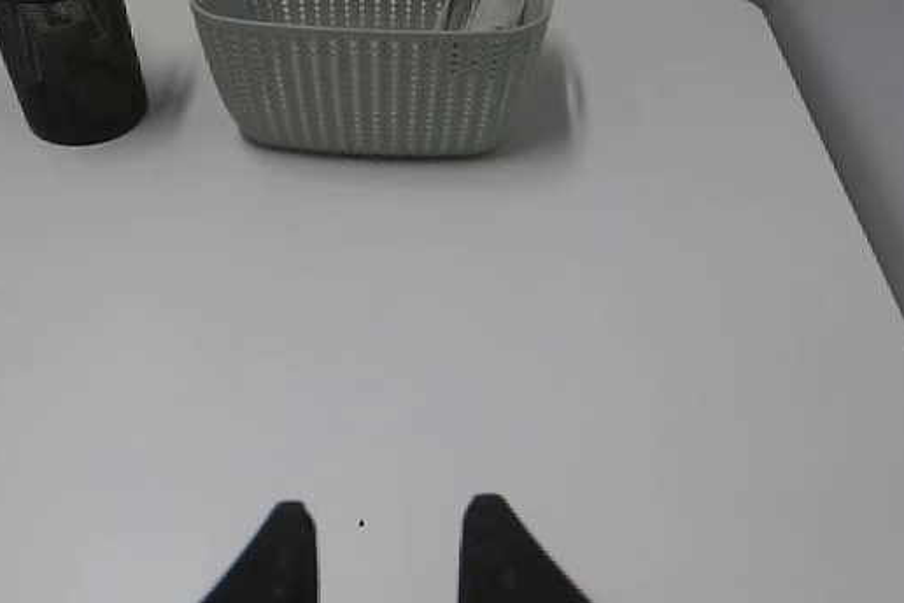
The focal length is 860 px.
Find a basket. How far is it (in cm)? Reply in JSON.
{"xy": [340, 78], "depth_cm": 46.0}
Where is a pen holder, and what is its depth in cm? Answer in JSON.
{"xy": [69, 51], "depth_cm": 48.7}
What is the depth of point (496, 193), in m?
0.493
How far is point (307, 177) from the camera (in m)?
0.502
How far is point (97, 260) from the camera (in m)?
0.462
